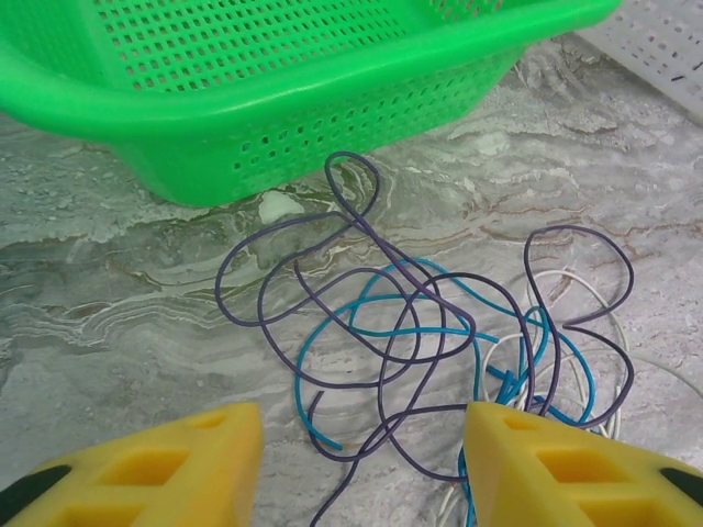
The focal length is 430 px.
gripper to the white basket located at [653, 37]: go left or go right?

Right

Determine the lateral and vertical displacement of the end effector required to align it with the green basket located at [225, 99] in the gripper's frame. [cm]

3.6 centimeters left, then 6.2 centimeters up

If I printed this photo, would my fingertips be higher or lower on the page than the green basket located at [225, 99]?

Lower

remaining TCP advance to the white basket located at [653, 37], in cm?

23.8 centimeters

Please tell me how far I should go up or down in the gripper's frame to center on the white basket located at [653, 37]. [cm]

8.5 centimeters up

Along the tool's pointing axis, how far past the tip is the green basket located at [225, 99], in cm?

4.9 centimeters

